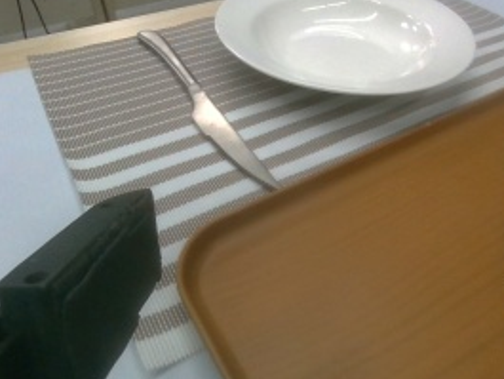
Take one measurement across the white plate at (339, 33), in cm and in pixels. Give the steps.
Real size ≈ 20.4 cm
Edge pixels: (215, 21), (474, 47)
Size in pixels = sqrt((474 - 215)^2 + (47 - 21)^2) = 260 px
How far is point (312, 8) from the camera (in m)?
0.394
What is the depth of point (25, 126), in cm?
27.6
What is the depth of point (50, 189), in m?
0.237
